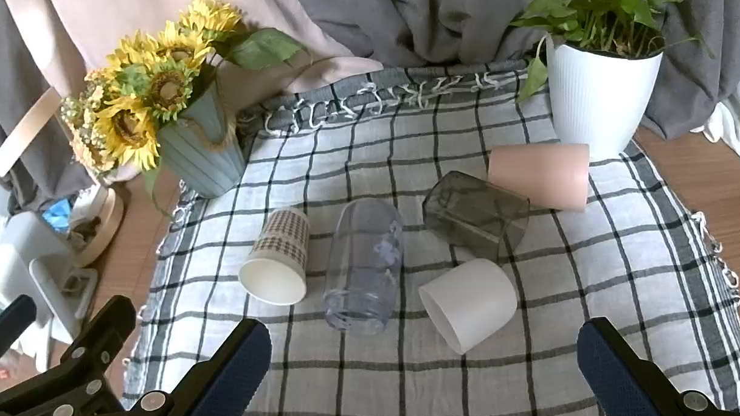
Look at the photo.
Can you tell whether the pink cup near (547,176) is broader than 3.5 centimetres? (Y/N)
Y.
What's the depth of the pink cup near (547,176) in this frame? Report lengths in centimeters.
Roughly 36.2 centimetres.
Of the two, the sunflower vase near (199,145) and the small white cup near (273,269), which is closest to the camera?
The small white cup.
